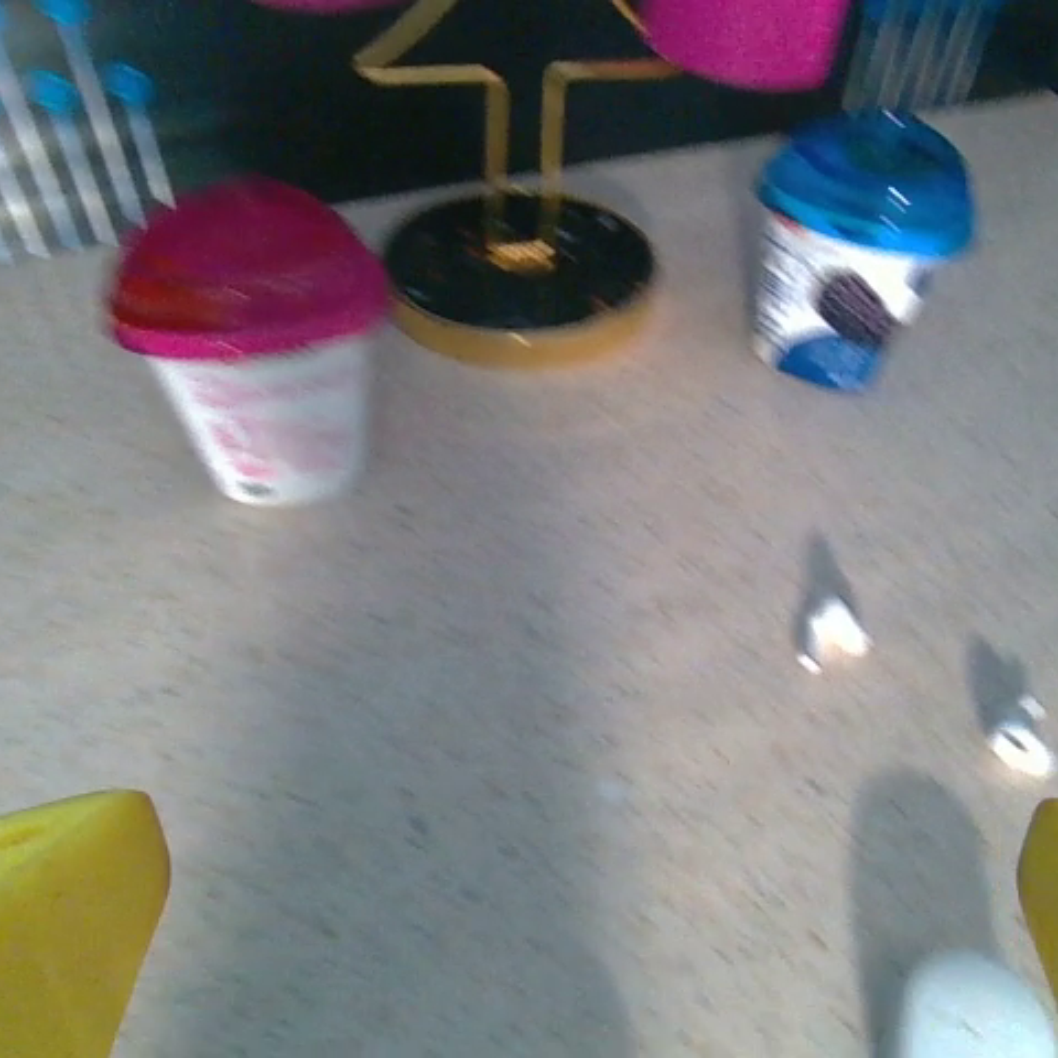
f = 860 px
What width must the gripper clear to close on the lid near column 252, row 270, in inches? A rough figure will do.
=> 4 in.
